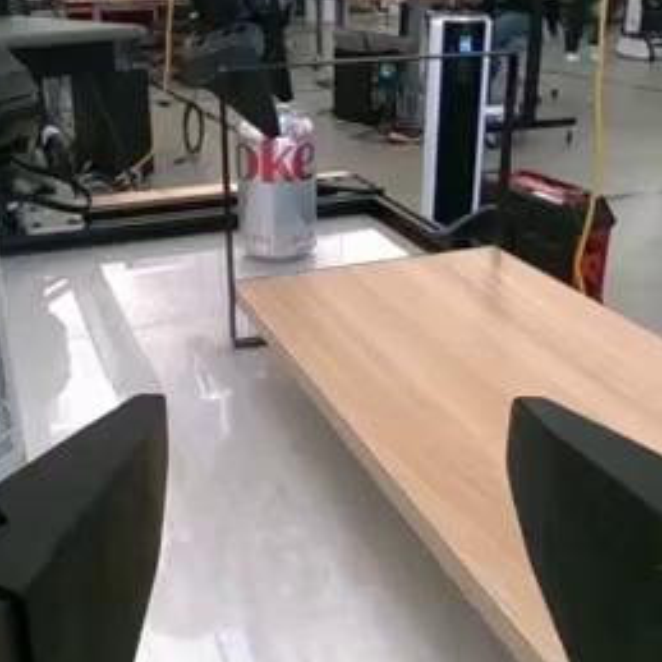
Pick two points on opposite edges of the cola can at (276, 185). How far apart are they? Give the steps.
Physical size ≈ 9.6 cm
Opposite edges: (274, 139), (280, 259)
Apparent size = √((280 − 274)² + (259 − 139)²) = 120 px
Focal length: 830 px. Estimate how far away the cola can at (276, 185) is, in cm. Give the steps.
Distance = focal length × physical size ÷ apparent size = 830 × 9.6 ÷ 120 = 66.4 cm
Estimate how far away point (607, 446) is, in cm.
8.9
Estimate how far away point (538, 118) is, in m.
4.433
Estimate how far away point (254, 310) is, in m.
0.500
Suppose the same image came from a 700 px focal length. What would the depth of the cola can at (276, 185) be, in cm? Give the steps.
Distance = focal length × physical size ÷ apparent size = 700 × 9.6 ÷ 120 = 56.0 cm
